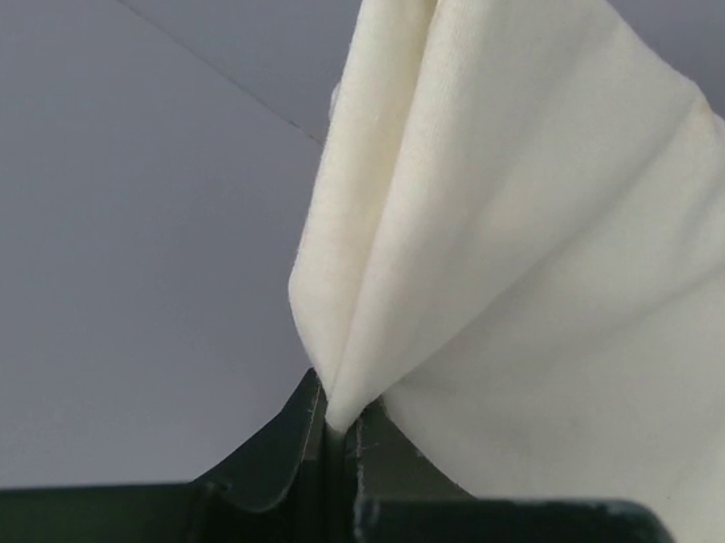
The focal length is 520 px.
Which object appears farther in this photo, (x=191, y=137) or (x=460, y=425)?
(x=191, y=137)

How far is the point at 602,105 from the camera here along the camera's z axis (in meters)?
0.156

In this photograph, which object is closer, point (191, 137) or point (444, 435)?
point (444, 435)

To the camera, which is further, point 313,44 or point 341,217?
point 313,44

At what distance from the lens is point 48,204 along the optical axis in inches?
11.10

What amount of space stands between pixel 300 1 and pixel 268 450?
247mm

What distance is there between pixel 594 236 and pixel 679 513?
0.112 meters

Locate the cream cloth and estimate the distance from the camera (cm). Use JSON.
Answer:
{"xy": [536, 303], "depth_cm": 15.8}

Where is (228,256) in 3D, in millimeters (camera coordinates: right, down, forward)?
(-95, -11, 371)

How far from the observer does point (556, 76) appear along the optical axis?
14.6 cm

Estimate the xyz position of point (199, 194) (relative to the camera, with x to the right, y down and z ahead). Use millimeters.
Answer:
(-108, -51, 347)

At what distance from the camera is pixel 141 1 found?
0.954ft

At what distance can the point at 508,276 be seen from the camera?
0.494ft

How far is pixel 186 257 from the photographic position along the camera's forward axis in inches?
13.64

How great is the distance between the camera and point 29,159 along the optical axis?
0.273 metres

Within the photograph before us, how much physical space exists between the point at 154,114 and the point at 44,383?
17.0 centimetres

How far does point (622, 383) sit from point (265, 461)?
0.461 feet

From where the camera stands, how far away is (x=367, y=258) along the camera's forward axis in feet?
0.363
